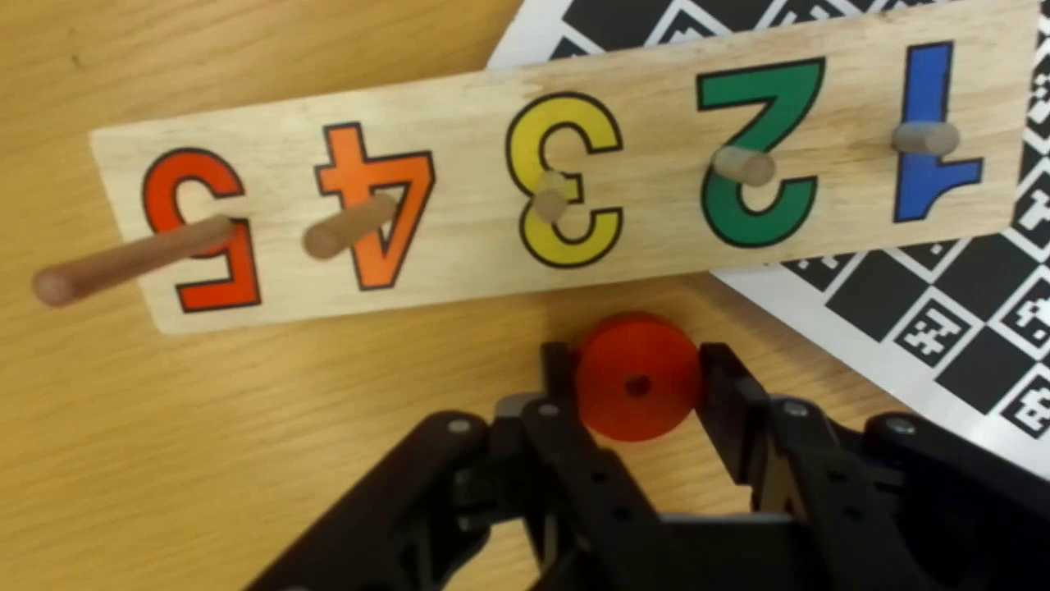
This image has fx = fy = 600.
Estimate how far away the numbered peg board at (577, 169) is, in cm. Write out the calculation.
Real span ≈ 5.2 cm
Edge pixels: (562, 61), (594, 283)
Apparent span = sqrt((594 - 562)^2 + (283 - 61)^2) = 224 px
Depth = focal length * real span / apparent span = 600 * 5.2 / 224 = 13.9 cm
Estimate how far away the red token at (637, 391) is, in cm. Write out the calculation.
Real span ≈ 3.5 cm
Edge pixels: (637, 313), (637, 441)
Apparent span = 441 - 313 = 128 px
Depth = focal length * real span / apparent span = 600 * 3.5 / 128 = 16.4 cm
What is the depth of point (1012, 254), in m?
0.16
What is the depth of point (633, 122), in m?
0.14
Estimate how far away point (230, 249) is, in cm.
15.0
